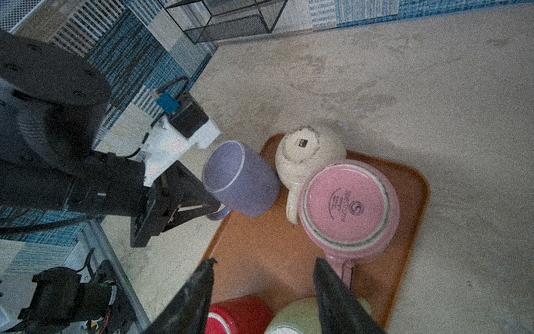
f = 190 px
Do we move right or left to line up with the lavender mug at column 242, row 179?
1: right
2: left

2

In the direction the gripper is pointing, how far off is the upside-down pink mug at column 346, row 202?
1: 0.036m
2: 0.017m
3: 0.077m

3

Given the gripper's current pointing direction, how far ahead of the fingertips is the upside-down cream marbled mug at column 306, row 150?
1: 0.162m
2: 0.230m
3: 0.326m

1

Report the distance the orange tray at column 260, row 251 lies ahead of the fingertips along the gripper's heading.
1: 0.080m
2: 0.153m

2

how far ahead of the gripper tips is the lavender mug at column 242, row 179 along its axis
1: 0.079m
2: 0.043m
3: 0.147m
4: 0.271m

3

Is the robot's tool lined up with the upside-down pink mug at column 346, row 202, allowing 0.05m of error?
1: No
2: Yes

1

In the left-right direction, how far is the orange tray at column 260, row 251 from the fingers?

0.003m left

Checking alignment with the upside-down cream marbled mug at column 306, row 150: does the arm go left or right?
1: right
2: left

1

